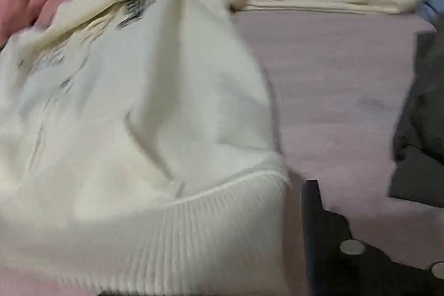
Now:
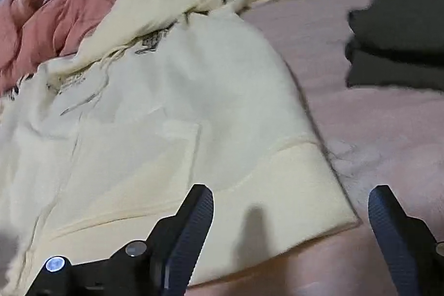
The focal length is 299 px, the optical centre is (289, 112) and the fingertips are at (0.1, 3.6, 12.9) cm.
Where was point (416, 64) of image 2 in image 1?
out of view
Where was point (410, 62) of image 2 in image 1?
out of view
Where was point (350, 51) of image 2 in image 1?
[402, 145]
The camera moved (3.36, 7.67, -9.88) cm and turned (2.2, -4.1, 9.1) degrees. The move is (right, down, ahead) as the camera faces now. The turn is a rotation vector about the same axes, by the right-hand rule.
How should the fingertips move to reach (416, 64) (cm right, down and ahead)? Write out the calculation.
In image 1: out of view, so can't triangulate
Depth: about 24.6 cm
Right of the camera: about 11.3 cm
Down from the camera: about -4.2 cm
From the fingertips = (right, down, depth) - fingertips = (11.3, -4.2, 24.6) - (0.1, 3.6, 12.9) = (11.2, -7.8, 11.7) cm
Is that point where the fingertips would close? no
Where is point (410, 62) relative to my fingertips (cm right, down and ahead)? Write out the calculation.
In image 1: out of view, so can't triangulate
Depth: about 24.8 cm
Right of the camera: about 10.8 cm
Down from the camera: about -4.4 cm
From the fingertips = (right, down, depth) - fingertips = (10.8, -4.4, 24.8) - (0.1, 3.6, 12.9) = (10.7, -8.0, 11.9) cm
Is that point where the fingertips would close? no
